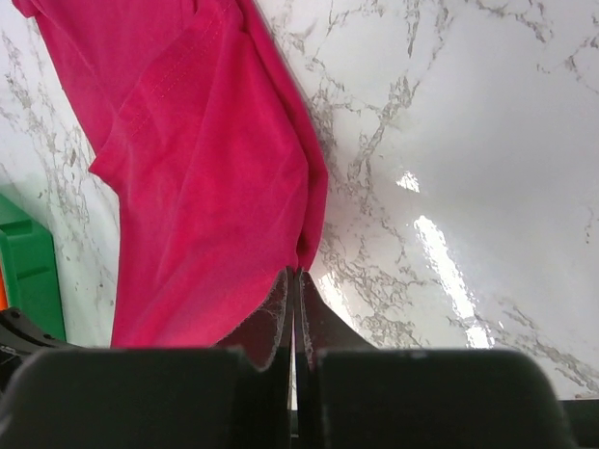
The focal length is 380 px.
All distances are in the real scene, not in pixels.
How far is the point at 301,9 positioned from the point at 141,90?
13.8 cm

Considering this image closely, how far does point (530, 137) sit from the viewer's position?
15.5 centimetres

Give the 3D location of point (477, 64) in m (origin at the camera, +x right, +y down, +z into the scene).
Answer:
(0.076, -0.068, 0.159)

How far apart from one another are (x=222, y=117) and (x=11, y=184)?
19.36 inches

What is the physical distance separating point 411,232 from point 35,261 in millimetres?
494

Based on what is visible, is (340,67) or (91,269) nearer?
(340,67)

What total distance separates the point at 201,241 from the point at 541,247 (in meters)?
0.204

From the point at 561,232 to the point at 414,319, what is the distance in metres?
0.085

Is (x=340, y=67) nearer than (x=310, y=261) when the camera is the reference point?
Yes

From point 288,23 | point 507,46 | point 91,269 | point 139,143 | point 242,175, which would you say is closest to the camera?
point 507,46

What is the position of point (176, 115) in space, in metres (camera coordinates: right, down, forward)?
(-0.086, -0.077, 0.263)

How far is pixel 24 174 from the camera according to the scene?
506 mm

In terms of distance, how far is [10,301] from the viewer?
467 mm

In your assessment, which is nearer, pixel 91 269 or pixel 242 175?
pixel 242 175

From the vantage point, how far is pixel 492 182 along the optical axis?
16.7 centimetres

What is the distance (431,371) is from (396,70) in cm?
17.5

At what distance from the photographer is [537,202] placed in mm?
159

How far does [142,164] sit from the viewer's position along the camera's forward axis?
11.69 inches

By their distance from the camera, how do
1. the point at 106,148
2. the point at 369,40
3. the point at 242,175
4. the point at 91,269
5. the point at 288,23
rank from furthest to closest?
the point at 91,269 > the point at 106,148 > the point at 242,175 > the point at 288,23 > the point at 369,40

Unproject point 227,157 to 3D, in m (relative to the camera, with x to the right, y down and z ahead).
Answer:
(-0.046, -0.042, 0.239)

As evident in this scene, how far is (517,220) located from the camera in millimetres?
165

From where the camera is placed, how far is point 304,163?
20.8cm

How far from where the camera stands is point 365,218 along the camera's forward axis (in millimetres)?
210
